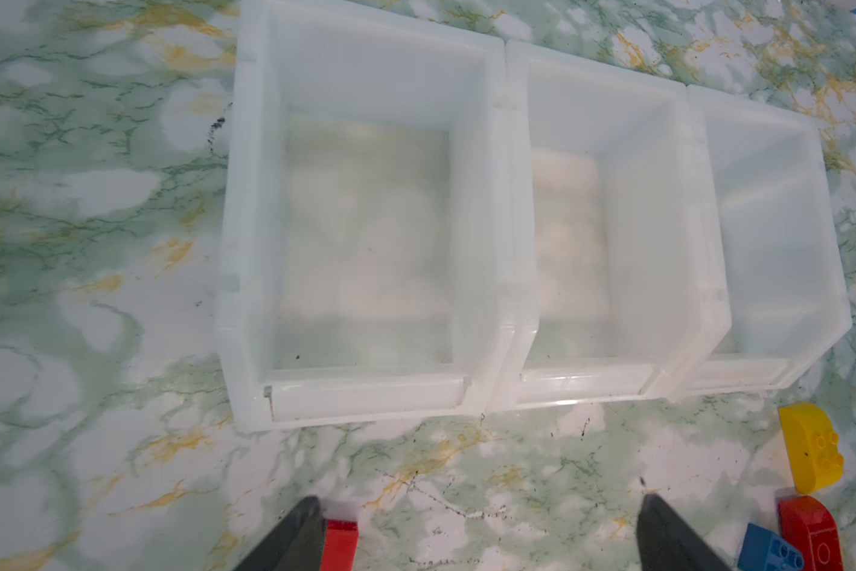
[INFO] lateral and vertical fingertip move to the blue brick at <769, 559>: right: 0.21 meters and down: 0.21 meters
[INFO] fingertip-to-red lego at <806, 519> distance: 0.34 meters
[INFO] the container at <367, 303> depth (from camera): 0.24 meters
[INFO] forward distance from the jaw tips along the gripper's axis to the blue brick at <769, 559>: 0.11 meters
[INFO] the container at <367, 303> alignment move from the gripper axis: left: 0.06 meters and down: 0.03 meters
